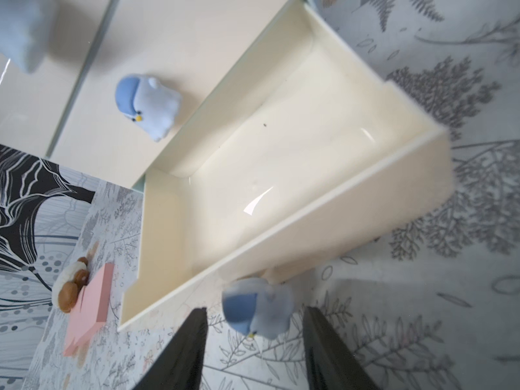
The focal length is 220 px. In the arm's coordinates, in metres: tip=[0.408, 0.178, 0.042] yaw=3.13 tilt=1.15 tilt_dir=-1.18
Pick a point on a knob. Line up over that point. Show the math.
Knob: at (258, 307)
Spot straight below the gripper: (256, 319)
Gap right in the image ≈ 0.007 m
Gap up in the image ≈ 0.004 m
Image right, in the arm's axes = (cos(yaw), sin(yaw)) = (cos(3.13), sin(3.13)) = (-1.000, 0.012)
Image up, in the arm's axes = (-sin(yaw), cos(yaw)) = (-0.012, -1.000)
Move = gap right × image right + gap up × image up = 0.007 × (-1.000, 0.012) + 0.004 × (-0.012, -1.000) = (-0.007, -0.004) m
Target = tip + move = (0.408, 0.178) + (-0.007, -0.004) = (0.401, 0.174) m
Length of the move = √((-0.007)² + (-0.004)²) = 0.008 m
Lined up already (within 0.02 m)? 0.008 < 0.02, so yes
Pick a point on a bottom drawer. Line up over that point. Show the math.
Bottom drawer: at (266, 158)
Spot straight below the gripper: (256, 319)
Gap right in the image ≈ -0.004 m
Gap up in the image ≈ 0.095 m
Image right, in the arm's axes = (cos(yaw), sin(yaw)) = (cos(3.13), sin(3.13)) = (-1.000, 0.012)
Image up, in the arm's axes = (-sin(yaw), cos(yaw)) = (-0.012, -1.000)
Move = gap right × image right + gap up × image up = -0.004 × (-1.000, 0.012) + 0.095 × (-0.012, -1.000) = (0.003, -0.095) m
Target = tip + move = (0.408, 0.178) + (0.003, -0.095) = (0.411, 0.083) m
Length of the move = √(0.003² + (-0.095)²) = 0.095 m
Lined up already (within 0.02 m)? 0.095 ≥ 0.02, so no
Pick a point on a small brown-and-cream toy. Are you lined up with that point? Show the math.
Small brown-and-cream toy: at (69, 285)
Spot straight below the gripper: (256, 319)
Gap right in the image ≈ -0.423 m
Gap up in the image ≈ 0.058 m
Image right, in the arm's axes = (cos(yaw), sin(yaw)) = (cos(3.13), sin(3.13)) = (-1.000, 0.012)
Image up, in the arm's axes = (-sin(yaw), cos(yaw)) = (-0.012, -1.000)
Move = gap right × image right + gap up × image up = -0.423 × (-1.000, 0.012) + 0.058 × (-0.012, -1.000) = (0.422, -0.063) m
Target = tip + move = (0.408, 0.178) + (0.422, -0.063) = (0.830, 0.115) m
Length of the move = √(0.422² + (-0.063)²) = 0.427 m
Lined up (within 0.02 m)? 0.427 ≥ 0.02, so no
